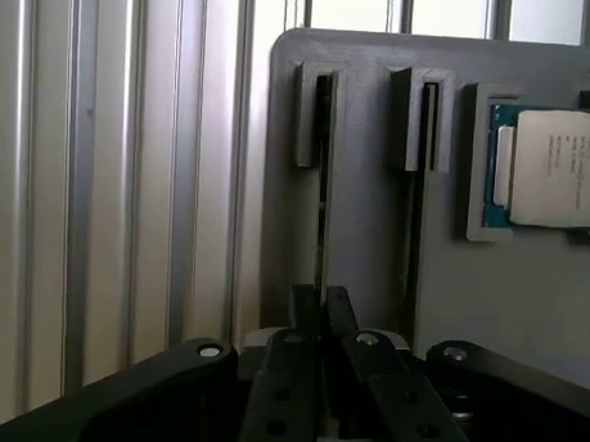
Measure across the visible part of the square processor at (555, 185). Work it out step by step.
Real size: about 4.2 cm
Endpoints: (554, 228), (559, 110)
Size in pixels = sqrt((559 - 554)^2 + (228 - 110)^2) = 118 px
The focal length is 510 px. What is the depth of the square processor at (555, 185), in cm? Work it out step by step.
Distance = focal length * real size / size in pixels = 510 * 4.2 / 118 = 18.2 cm
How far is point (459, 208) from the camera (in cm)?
19.1
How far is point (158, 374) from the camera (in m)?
0.092
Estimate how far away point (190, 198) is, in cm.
19.6
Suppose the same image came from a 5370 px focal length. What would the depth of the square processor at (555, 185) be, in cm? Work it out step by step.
Distance = focal length * real size / size in pixels = 5370 * 4.2 / 118 = 191.1 cm
